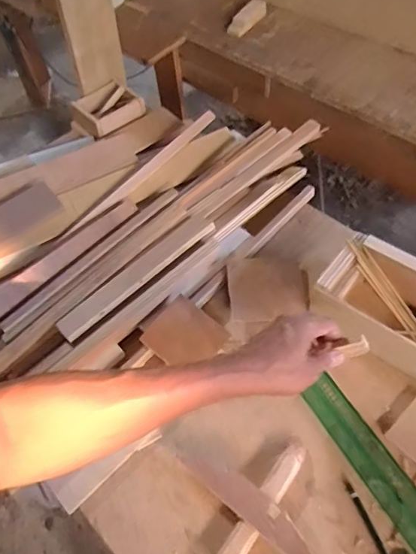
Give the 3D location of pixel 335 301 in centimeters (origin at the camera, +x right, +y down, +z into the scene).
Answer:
(15.3, 2.9, 60.3)

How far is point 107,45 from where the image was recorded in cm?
80.7

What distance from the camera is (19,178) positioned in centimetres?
74.8

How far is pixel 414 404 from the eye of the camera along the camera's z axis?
0.59m

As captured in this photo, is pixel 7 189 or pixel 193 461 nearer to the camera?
pixel 193 461

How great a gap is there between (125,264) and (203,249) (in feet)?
0.37

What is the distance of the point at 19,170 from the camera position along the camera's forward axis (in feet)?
2.51

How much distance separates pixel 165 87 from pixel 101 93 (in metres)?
0.30

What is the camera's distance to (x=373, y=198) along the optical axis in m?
1.63

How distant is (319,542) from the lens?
534mm

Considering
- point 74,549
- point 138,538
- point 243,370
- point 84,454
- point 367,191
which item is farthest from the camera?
point 367,191

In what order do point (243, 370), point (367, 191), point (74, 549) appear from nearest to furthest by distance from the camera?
point (243, 370), point (74, 549), point (367, 191)

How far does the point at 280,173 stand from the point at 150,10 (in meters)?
0.53

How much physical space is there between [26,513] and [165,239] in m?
0.94

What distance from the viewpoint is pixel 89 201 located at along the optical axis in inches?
29.35

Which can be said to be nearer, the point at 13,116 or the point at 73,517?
the point at 73,517

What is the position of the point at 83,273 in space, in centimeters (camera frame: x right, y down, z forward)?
(-17.4, -0.6, 67.8)

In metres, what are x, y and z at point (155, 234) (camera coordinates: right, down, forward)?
(-0.076, -0.062, 0.705)

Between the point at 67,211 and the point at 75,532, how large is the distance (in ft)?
2.90

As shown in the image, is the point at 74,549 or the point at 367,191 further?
the point at 367,191

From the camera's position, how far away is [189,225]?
2.328 feet

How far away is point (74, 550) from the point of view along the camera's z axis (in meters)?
1.21

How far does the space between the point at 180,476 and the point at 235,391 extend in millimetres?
163
